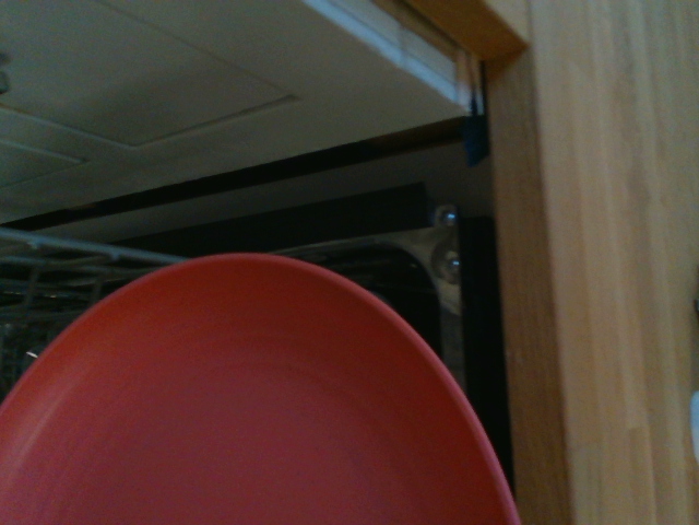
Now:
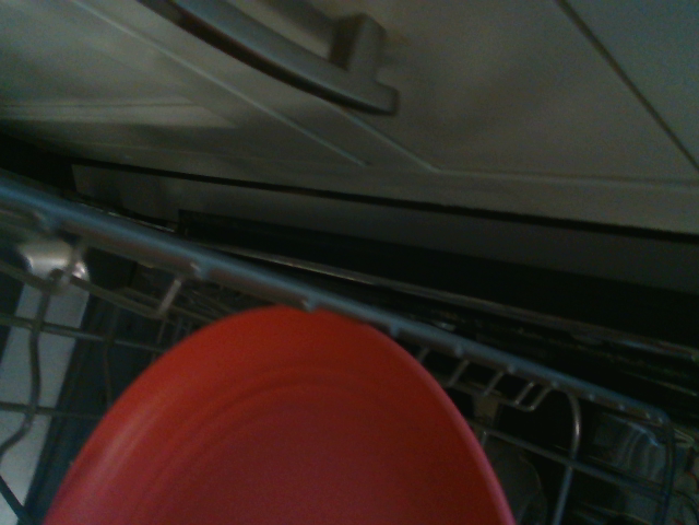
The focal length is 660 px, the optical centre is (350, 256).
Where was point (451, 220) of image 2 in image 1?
[194, 198]
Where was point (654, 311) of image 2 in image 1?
[346, 219]
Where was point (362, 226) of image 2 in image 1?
[133, 230]
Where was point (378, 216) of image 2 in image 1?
[141, 215]
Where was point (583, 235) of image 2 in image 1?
[284, 178]
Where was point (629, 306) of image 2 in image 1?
[330, 222]
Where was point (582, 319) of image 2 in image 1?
[305, 245]
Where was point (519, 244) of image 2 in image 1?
[248, 201]
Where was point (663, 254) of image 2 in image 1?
[337, 173]
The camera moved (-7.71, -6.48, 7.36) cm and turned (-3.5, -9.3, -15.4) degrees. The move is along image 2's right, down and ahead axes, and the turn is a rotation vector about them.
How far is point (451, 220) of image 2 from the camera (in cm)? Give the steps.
In image 1: (194, 198)
Lens distortion: small
With the camera's turn undone = (194, 198) rotated by (3.5, 9.3, 15.4) degrees = (328, 135)
Disparity in x = 328 - 451 = -123 px
Pixels from centre = 328 - 350 = -22 px
Depth = (focal length * move right - pixels from centre * move ahead) / disparity = (660 * (-7.71) - (-22) * 7.36) / (-123) = (-5088.6 - (-161.92)) / (-123) = -4926.68 / (-123) = 40.1 cm
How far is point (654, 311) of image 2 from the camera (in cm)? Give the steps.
In image 1: (346, 219)
Lens distortion: small
With the camera's turn undone = (346, 219) rotated by (3.5, 9.3, 15.4) degrees = (469, 193)
Disparity in x = 469 - 654 = -185 px
Pixels from centre = 469 - 350 = 119 px
Depth = (focal length * move right - pixels from centre * move ahead) / disparity = (660 * (-7.71) - 119 * 7.36) / (-185) = (-5088.6 - 875.84) / (-185) = -5964.44 / (-185) = 32.2 cm
